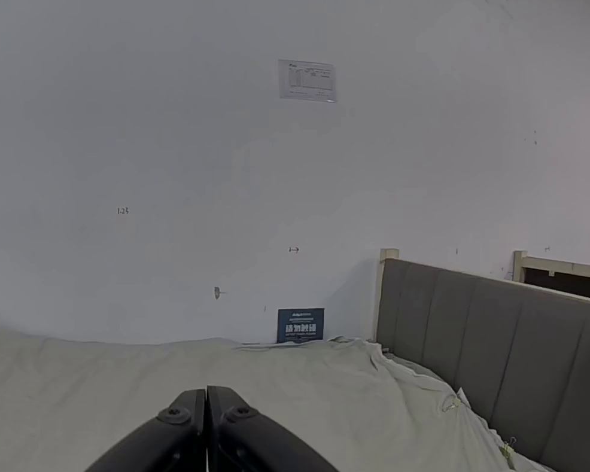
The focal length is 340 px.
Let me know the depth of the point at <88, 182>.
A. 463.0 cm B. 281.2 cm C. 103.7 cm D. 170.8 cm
C
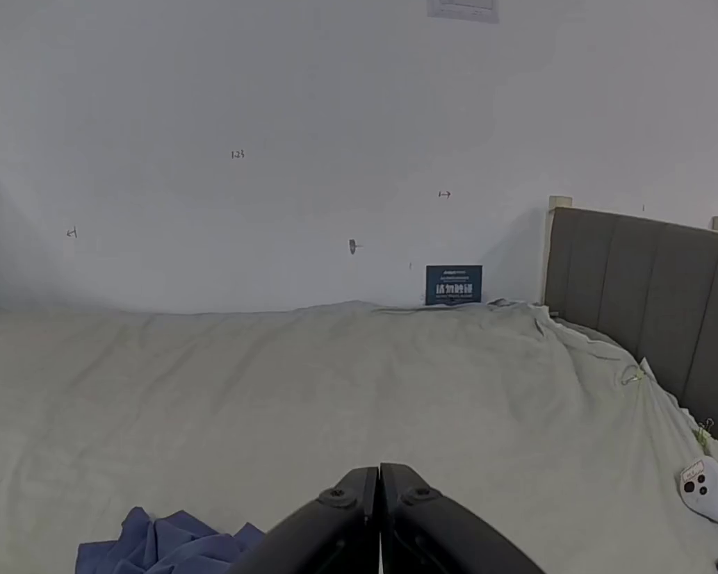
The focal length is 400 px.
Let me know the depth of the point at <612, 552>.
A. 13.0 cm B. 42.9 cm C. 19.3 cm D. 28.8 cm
D
